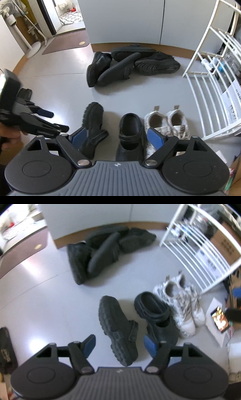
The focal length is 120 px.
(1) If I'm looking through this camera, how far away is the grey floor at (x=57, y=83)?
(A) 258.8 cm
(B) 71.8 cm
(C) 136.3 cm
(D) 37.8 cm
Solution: B
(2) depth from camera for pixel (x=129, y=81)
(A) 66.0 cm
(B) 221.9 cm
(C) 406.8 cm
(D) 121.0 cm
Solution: A
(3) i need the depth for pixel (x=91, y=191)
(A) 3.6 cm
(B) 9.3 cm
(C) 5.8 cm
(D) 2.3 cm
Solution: A
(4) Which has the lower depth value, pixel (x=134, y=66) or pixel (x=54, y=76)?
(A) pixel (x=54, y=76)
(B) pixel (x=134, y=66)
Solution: B
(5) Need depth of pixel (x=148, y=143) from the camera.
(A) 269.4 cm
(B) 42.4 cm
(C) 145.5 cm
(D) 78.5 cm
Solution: B
